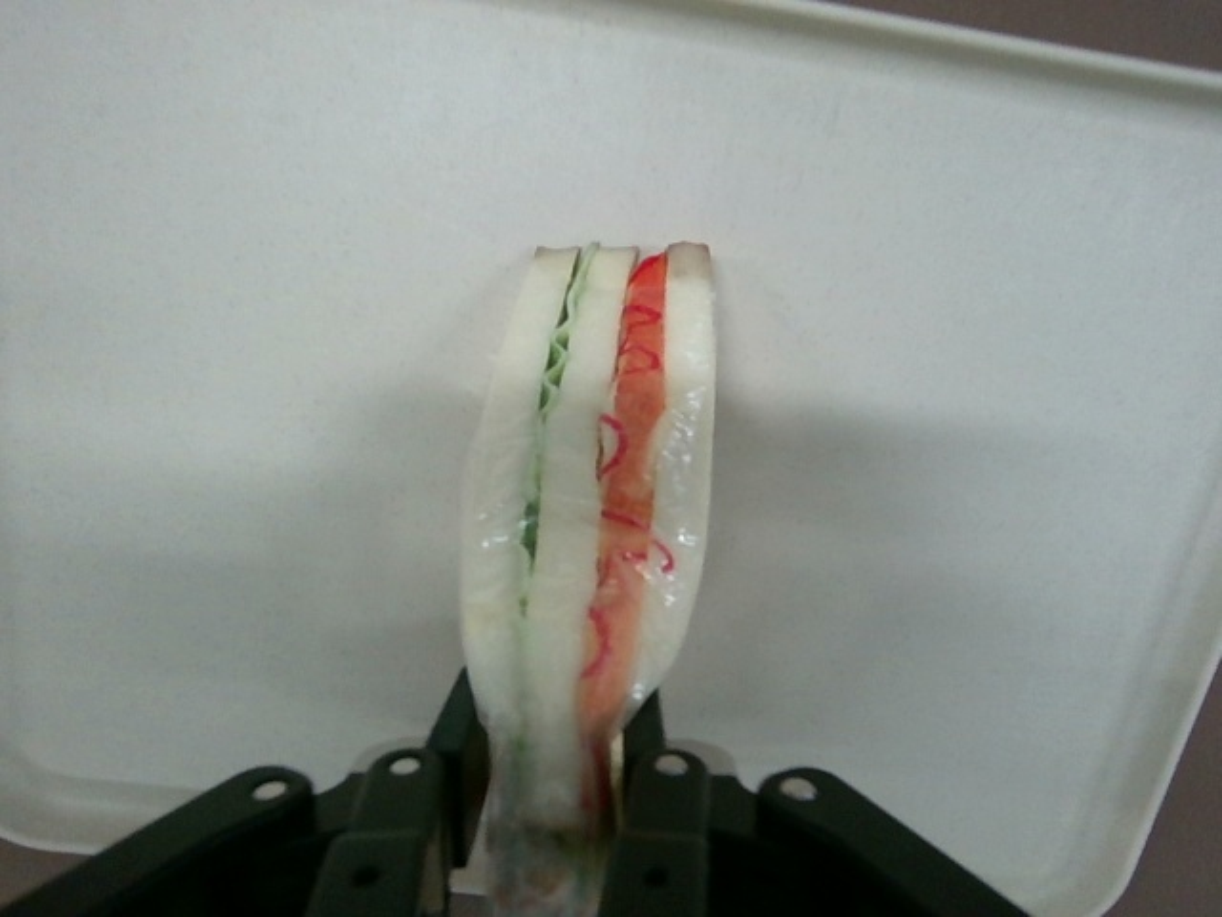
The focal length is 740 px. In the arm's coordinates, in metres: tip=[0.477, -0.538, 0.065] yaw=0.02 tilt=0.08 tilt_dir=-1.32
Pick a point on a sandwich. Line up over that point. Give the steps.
Sandwich: at (594, 514)
Spot straight below the gripper: (561, 705)
Gap right in the image ≈ 0.008 m
Gap up in the image ≈ 0.050 m
Image right, in the arm's axes = (cos(yaw), sin(yaw)) = (cos(0.02), sin(0.02)) = (1.000, 0.020)
Image up, in the arm's axes = (-sin(yaw), cos(yaw)) = (-0.020, 1.000)
Move = gap right × image right + gap up × image up = 0.008 × (1.000, 0.020) + 0.050 × (-0.020, 1.000) = (0.007, 0.050) m
Goal = tip + move = (0.477, -0.538) + (0.007, 0.050) = (0.484, -0.488) m
Distance to move = √(0.007² + 0.050²) = 0.050 m
Already lined up (within 0.02 m)? 0.050 ≥ 0.02, so no
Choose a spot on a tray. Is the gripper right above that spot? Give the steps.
Tray: at (231, 381)
Spot straight below the gripper: (561, 705)
Gap right in the image ≈ -0.093 m
Gap up in the image ≈ 0.066 m
Image right, in the arm's axes = (cos(yaw), sin(yaw)) = (cos(0.02), sin(0.02)) = (1.000, 0.020)
Image up, in the arm's axes = (-sin(yaw), cos(yaw)) = (-0.020, 1.000)
Move = gap right × image right + gap up × image up = -0.093 × (1.000, 0.020) + 0.066 × (-0.020, 1.000) = (-0.094, 0.064) m
Goal = tip + move = (0.477, -0.538) + (-0.094, 0.064) = (0.383, -0.474) m
Distance to move = √((-0.094)² + 0.064²) = 0.114 m
Lined up (within 0.02 m)? 0.114 ≥ 0.02, so no
